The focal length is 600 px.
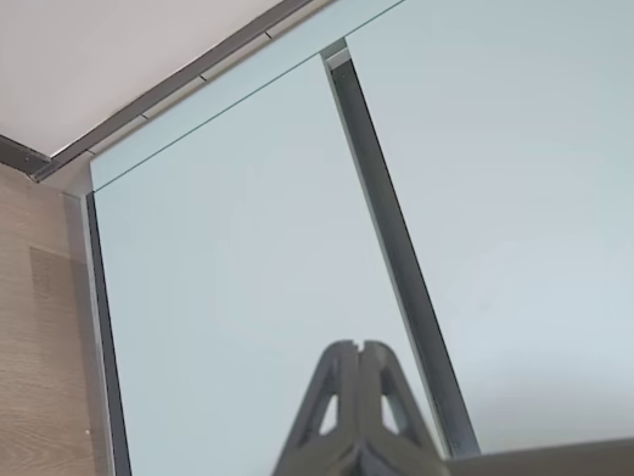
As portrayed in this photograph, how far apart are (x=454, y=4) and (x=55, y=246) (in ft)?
1.97

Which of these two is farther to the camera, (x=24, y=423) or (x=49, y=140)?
(x=49, y=140)

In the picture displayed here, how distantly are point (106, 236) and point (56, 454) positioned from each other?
26.7 cm

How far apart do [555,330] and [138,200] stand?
1.720ft

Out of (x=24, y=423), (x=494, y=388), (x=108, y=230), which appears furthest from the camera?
(x=108, y=230)

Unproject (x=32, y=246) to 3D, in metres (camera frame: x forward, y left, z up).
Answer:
(0.810, 0.369, -0.012)

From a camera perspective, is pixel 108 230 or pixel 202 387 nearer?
pixel 202 387

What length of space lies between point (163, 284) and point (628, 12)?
1.801ft

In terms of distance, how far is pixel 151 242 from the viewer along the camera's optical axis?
2.424 ft

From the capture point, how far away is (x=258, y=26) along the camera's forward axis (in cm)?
71.0

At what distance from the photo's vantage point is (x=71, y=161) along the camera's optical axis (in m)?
0.84

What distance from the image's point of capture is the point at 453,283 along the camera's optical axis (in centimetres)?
52.5

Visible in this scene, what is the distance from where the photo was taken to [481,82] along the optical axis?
563 mm

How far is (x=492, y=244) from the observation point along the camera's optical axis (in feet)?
1.69

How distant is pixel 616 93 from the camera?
19.43 inches

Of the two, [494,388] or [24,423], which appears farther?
[24,423]

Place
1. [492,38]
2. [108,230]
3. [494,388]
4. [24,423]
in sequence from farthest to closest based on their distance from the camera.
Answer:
[108,230]
[24,423]
[492,38]
[494,388]

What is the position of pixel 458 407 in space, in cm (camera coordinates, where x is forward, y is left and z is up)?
(49.5, -12.1, -14.4)

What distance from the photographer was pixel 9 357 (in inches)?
27.60

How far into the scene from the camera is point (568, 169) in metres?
0.50

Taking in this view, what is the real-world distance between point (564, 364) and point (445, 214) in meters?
0.17

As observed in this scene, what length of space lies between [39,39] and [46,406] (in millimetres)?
412

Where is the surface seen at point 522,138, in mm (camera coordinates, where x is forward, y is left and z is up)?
(527, -184, 89)
